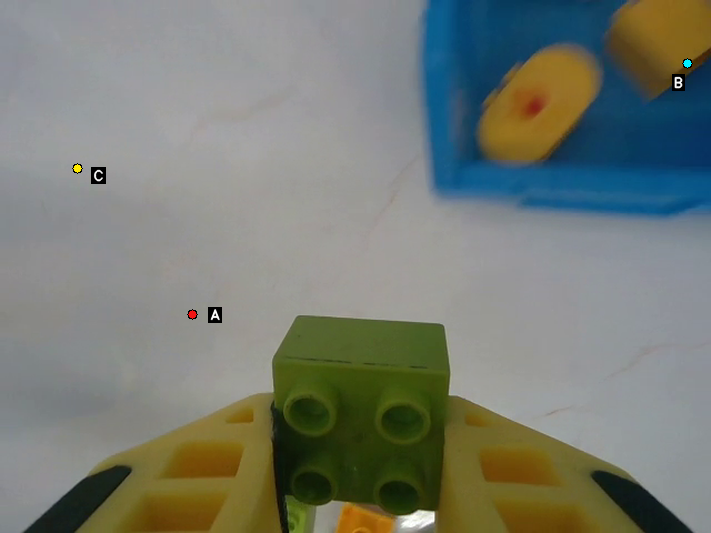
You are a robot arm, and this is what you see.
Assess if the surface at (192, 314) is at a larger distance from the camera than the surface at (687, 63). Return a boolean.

true

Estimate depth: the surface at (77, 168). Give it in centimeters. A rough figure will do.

about 36 cm

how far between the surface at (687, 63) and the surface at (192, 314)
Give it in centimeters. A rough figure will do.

about 32 cm

